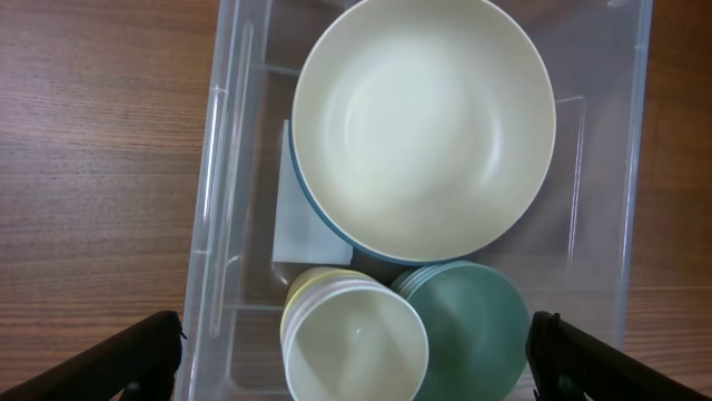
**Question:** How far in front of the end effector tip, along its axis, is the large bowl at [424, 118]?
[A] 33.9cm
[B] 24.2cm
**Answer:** [B]

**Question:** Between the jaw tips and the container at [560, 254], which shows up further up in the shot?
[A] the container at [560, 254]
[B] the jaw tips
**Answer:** [A]

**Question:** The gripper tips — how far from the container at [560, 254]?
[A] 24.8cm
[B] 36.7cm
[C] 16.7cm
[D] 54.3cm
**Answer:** [B]

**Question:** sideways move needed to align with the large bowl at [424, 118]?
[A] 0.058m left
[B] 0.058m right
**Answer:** [B]

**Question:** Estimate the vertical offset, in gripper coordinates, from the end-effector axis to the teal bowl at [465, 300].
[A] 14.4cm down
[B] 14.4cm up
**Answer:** [A]

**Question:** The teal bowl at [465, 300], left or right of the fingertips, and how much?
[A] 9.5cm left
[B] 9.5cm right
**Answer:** [B]

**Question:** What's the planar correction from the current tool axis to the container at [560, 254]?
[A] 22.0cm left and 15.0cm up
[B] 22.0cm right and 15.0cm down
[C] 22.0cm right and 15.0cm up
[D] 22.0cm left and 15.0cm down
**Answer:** [B]

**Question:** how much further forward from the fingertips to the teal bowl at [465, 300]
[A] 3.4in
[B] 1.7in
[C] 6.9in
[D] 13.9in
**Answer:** [C]

